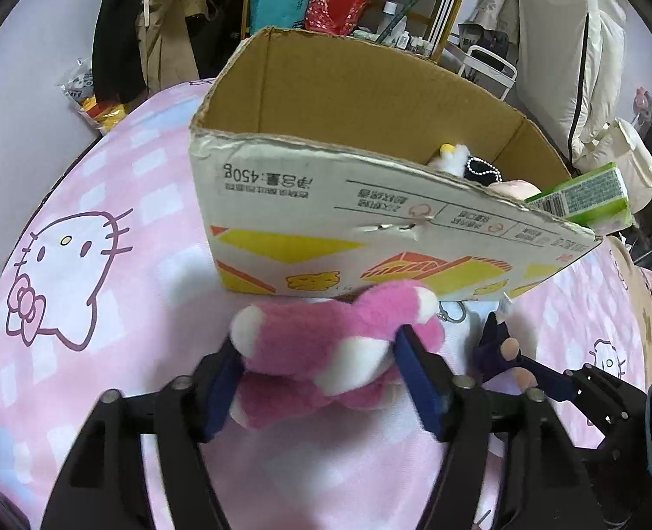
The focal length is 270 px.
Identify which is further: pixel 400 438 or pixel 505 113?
pixel 505 113

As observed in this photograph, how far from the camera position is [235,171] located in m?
0.068

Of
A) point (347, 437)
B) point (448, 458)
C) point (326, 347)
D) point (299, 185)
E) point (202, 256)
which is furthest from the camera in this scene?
point (202, 256)

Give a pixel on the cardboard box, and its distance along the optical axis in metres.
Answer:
[326,203], 0.082 metres

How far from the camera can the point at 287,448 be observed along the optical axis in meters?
0.120

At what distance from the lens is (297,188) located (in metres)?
0.075

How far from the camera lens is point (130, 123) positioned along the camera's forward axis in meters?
0.248

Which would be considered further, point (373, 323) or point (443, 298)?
point (443, 298)

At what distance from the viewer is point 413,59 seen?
146mm

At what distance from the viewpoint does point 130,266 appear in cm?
14.7

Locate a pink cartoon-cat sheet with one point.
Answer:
(67, 259)

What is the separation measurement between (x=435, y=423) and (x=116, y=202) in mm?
262

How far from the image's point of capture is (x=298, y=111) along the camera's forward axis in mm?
189

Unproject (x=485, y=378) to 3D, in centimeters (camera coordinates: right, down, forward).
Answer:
(10.6, 7.6, 14.3)

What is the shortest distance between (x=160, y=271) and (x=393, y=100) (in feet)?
0.702

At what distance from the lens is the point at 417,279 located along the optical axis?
13.8 centimetres

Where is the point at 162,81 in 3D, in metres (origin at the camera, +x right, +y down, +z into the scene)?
(-0.586, -0.656, 0.646)

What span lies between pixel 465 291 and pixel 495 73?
0.835m

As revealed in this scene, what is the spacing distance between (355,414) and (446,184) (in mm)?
130
